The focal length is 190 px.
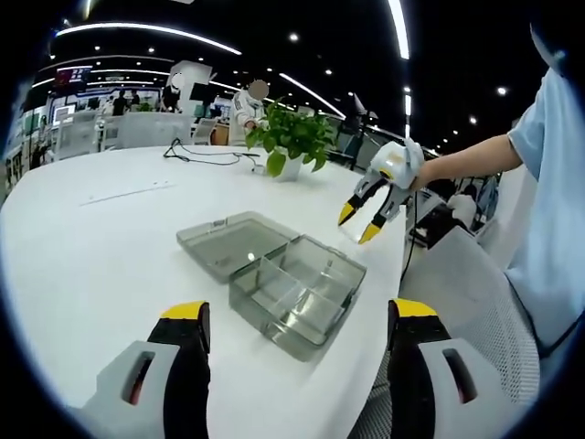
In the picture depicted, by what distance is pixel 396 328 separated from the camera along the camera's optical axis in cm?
8.0

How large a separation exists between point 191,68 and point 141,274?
237.17 inches

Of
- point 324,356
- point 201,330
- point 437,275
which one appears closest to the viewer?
point 201,330

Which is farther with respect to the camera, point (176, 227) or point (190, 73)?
point (190, 73)

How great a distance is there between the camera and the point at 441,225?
86.88 inches

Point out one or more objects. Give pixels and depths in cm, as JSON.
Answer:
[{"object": "box", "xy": [298, 292], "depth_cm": 26.3}]

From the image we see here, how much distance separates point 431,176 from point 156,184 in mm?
662

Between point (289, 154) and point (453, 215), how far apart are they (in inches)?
101.61

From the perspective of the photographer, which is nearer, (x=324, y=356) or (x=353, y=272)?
(x=324, y=356)

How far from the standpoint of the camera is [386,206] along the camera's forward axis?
0.323 m

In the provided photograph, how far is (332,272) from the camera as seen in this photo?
0.989 feet

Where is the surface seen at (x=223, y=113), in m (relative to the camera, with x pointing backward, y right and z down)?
(-4.648, -2.103, -2.986)

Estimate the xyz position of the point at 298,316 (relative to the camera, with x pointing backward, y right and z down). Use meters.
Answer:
(-0.223, 0.002, 0.125)

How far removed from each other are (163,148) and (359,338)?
3.696ft

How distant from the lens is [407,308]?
9.1 centimetres

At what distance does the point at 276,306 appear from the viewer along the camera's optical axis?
228 millimetres

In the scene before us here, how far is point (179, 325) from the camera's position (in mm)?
70

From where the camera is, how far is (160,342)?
0.053 meters
